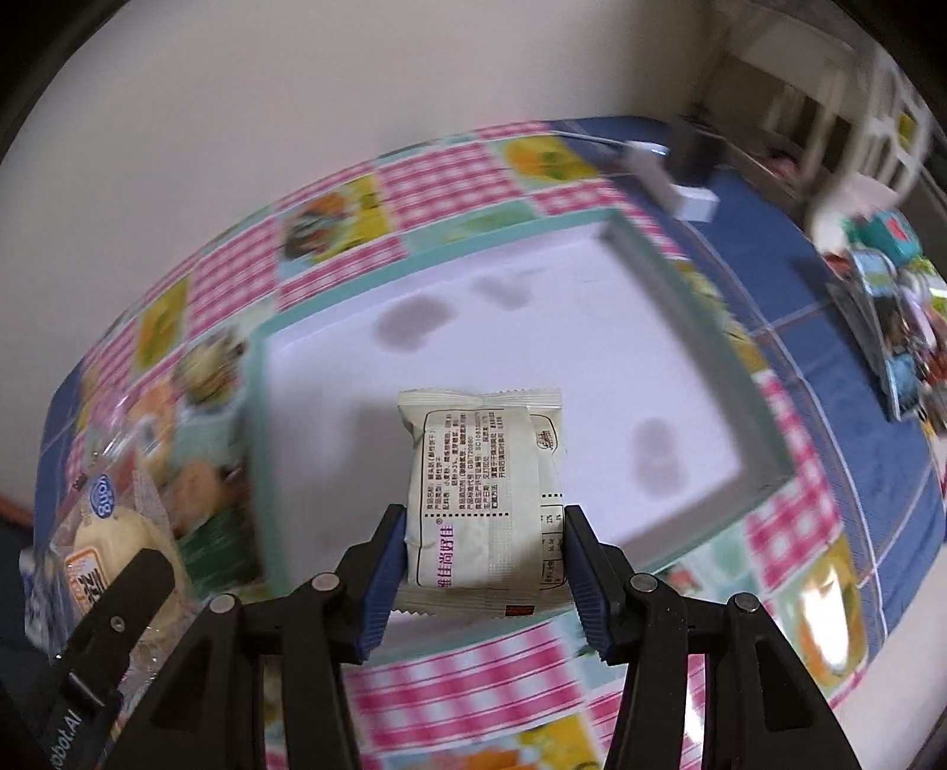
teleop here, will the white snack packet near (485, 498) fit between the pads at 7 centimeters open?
Yes

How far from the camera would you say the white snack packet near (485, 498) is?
About 0.109 meters.

